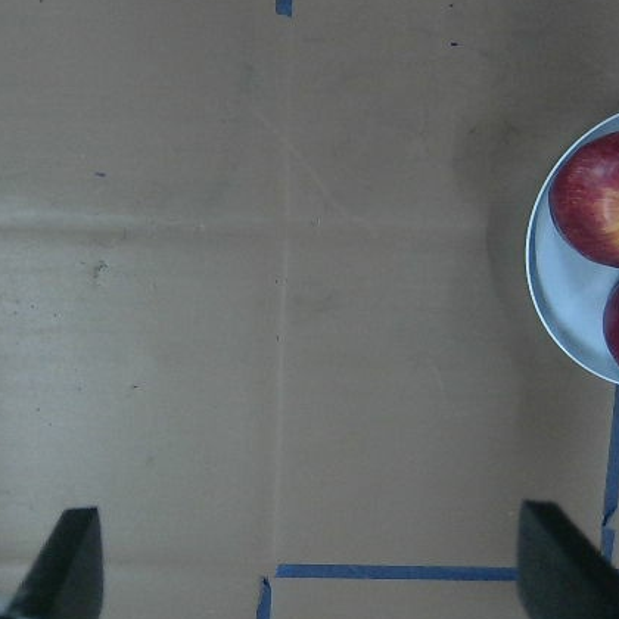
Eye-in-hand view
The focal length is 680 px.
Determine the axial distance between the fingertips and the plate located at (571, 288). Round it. 0.29 m.
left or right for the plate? Right.
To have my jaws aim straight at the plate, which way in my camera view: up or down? Up.
